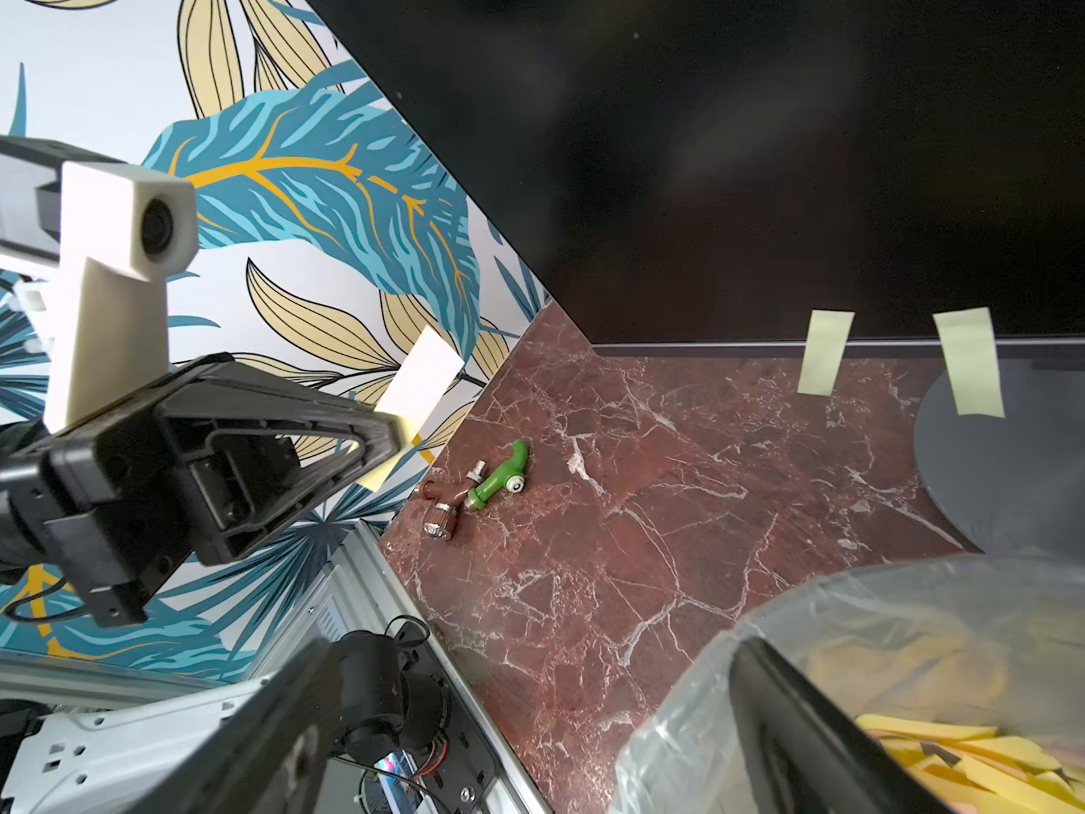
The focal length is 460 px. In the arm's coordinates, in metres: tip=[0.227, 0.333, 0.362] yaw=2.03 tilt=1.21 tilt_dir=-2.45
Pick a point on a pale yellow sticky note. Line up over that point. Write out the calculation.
Pale yellow sticky note: at (966, 334)
Spot straight below the gripper: (664, 712)
Offset right in the image ≈ 0.155 m
Offset up in the image ≈ 0.147 m
Image right, in the arm's axes = (cos(yaw), sin(yaw)) = (cos(2.03), sin(2.03)) = (-0.443, 0.896)
Image up, in the arm's axes = (-sin(yaw), cos(yaw)) = (-0.896, -0.443)
Move = offset right × image right + offset up × image up = 0.155 × (-0.443, 0.896) + 0.147 × (-0.896, -0.443) = (-0.200, 0.074) m
New position = tip + move = (0.227, 0.333) + (-0.200, 0.074) = (0.027, 0.407) m
Distance to move = √((-0.200)² + 0.074²) = 0.213 m
Already lined up (within 0.02 m)? 0.213 ≥ 0.02, so no
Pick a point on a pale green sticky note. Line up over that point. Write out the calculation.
Pale green sticky note: at (831, 323)
Spot straight below the gripper: (664, 712)
Offset right in the image ≈ 0.105 m
Offset up in the image ≈ 0.172 m
Image right, in the arm's axes = (cos(yaw), sin(yaw)) = (cos(2.03), sin(2.03)) = (-0.443, 0.896)
Image up, in the arm's axes = (-sin(yaw), cos(yaw)) = (-0.896, -0.443)
Move = offset right × image right + offset up × image up = 0.105 × (-0.443, 0.896) + 0.172 × (-0.896, -0.443) = (-0.201, 0.018) m
New position = tip + move = (0.227, 0.333) + (-0.201, 0.018) = (0.026, 0.351) m
Distance to move = √((-0.201)² + 0.018²) = 0.202 m
Already lined up (within 0.02 m)? 0.202 ≥ 0.02, so no
